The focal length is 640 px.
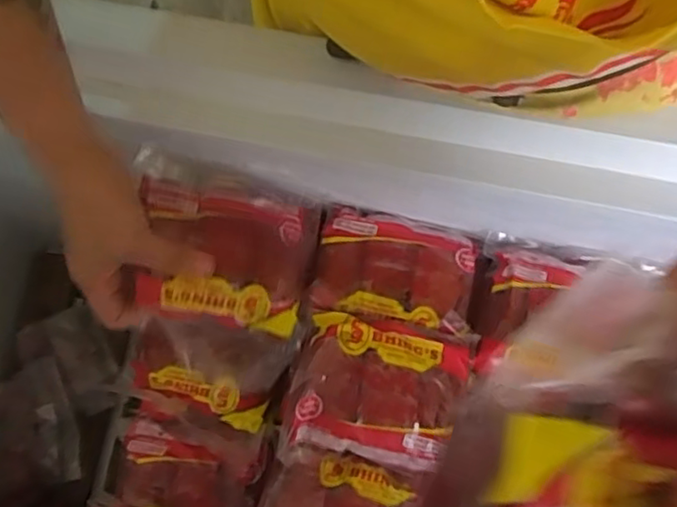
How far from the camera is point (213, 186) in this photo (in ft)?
1.50

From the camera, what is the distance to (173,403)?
499 mm

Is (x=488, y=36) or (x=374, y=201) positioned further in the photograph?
(x=374, y=201)

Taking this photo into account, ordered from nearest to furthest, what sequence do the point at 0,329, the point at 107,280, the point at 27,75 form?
the point at 27,75
the point at 107,280
the point at 0,329

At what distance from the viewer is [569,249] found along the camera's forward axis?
49.3cm

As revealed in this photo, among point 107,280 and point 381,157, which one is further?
point 381,157

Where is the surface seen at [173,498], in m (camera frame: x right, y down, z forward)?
(-0.136, 0.203, 0.506)

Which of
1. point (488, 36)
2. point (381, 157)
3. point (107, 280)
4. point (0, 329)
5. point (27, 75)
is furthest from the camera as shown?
point (0, 329)

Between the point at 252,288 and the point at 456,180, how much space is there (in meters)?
0.17

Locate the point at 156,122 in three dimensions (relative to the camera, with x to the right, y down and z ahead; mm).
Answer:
(-130, -92, 455)

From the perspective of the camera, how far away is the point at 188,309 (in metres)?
0.42

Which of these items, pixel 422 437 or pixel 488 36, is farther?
pixel 422 437

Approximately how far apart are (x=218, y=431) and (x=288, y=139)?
0.24 meters

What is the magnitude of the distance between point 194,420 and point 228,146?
0.709 ft

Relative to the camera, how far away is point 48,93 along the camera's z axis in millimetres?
375

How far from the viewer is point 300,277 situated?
0.46 meters

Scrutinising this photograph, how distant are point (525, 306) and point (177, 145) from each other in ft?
0.91

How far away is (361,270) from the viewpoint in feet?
1.58

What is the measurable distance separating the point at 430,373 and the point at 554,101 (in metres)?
0.19

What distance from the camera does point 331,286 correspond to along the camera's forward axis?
0.47 m

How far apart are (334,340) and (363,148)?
143mm

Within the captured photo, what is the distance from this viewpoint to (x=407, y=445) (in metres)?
0.44

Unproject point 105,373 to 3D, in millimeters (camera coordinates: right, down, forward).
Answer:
(-296, 153, 785)
